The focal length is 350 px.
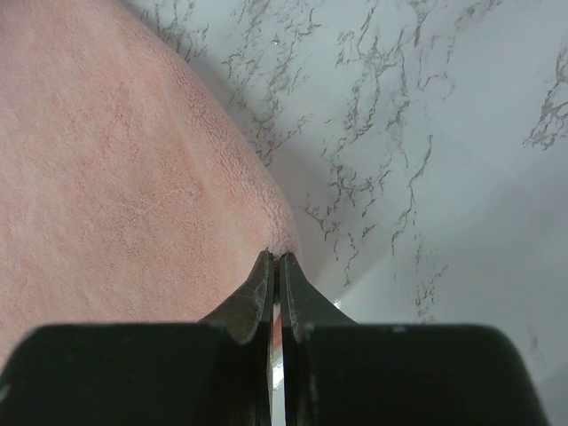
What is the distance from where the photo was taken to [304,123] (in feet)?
0.684

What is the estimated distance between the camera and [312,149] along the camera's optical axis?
0.208 meters

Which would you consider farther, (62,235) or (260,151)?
(62,235)

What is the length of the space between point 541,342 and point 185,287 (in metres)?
0.206

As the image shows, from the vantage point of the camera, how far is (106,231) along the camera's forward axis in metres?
0.239

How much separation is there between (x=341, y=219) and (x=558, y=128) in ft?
0.391

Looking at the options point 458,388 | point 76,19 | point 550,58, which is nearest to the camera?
point 458,388

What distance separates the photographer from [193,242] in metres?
0.220

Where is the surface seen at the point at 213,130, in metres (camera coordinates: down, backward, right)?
(-0.048, -0.198, -0.039)

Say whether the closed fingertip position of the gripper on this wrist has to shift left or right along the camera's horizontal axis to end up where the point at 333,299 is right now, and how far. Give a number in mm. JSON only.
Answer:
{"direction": "right", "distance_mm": 33}

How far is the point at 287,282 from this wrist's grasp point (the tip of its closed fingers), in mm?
40

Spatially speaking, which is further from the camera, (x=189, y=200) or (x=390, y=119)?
(x=189, y=200)

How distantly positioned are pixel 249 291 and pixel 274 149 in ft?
0.426

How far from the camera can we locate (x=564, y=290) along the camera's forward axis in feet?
0.583

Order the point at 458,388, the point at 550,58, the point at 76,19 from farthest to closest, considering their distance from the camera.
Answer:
the point at 76,19, the point at 550,58, the point at 458,388

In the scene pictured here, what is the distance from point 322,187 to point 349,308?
7.5 centimetres

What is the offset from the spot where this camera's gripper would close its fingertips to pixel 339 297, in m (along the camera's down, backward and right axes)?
(0.030, -0.062, 0.037)

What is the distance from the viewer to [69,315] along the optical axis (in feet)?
0.841

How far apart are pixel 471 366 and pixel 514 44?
0.663 feet

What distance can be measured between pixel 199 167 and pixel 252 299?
0.135 metres

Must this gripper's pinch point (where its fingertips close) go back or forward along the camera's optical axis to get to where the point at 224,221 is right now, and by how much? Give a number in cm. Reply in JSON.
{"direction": "forward", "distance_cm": 6.2}

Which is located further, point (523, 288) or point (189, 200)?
point (189, 200)

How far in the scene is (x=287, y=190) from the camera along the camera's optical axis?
0.215 meters

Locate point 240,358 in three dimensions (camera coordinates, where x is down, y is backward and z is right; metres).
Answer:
(0.019, -0.046, -0.006)

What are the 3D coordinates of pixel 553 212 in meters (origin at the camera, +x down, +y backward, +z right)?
(-0.001, -0.176, 0.139)

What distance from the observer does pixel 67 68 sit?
0.785 ft

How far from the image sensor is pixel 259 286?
0.105 meters
